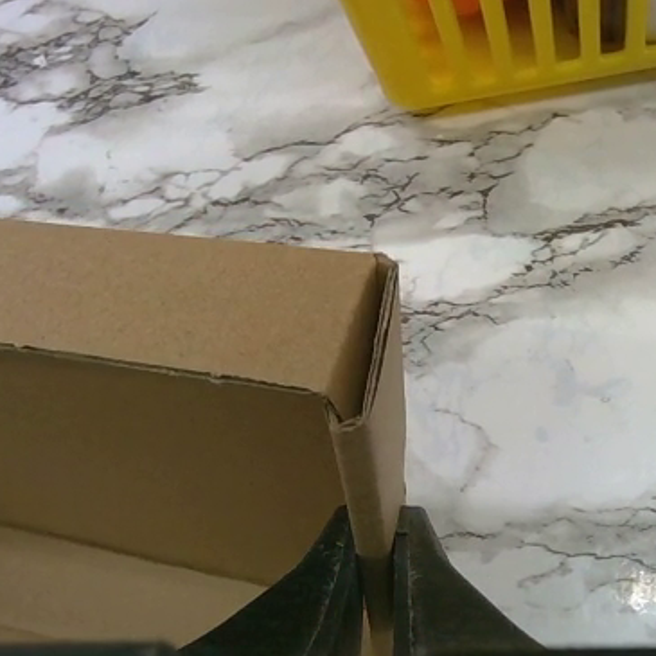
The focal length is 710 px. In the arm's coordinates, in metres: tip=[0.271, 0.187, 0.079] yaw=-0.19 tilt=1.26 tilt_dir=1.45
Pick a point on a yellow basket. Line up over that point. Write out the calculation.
Yellow basket: pixel (439, 51)
Spot straight below the gripper: (440, 579)
Gap right in the picture ≈ 0.012 m
Gap up in the picture ≈ 0.166 m
Picture right, in the arm's axes = (cos(yaw), sin(yaw)) = (cos(-0.19), sin(-0.19)) = (0.982, -0.189)
Picture up, in the arm's axes = (-sin(yaw), cos(yaw)) = (0.189, 0.982)
Move = gap right · picture right + gap up · picture up = 0.012 · (0.982, -0.189) + 0.166 · (0.189, 0.982) = (0.043, 0.161) m
Target = tip + move = (0.271, 0.187) + (0.043, 0.161) = (0.314, 0.348) m
Length of the move = √(0.043² + 0.161²) = 0.167 m
Lined up already (within 0.02 m)? 0.167 ≥ 0.02, so no
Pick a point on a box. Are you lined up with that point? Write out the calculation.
Box: pixel (101, 430)
Spot straight below the gripper: (440, 579)
Gap right in the picture ≈ -0.068 m
Gap up in the picture ≈ 0.028 m
Picture right, in the arm's axes = (cos(yaw), sin(yaw)) = (cos(-0.19), sin(-0.19)) = (0.982, -0.189)
Picture up, in the arm's axes = (-sin(yaw), cos(yaw)) = (0.189, 0.982)
Move = gap right · picture right + gap up · picture up = -0.068 · (0.982, -0.189) + 0.028 · (0.189, 0.982) = (-0.061, 0.040) m
Target = tip + move = (0.271, 0.187) + (-0.061, 0.040) = (0.210, 0.227) m
Length of the move = √((-0.061)² + 0.040²) = 0.073 m
Lined up (within 0.02 m)? 0.073 ≥ 0.02, so no
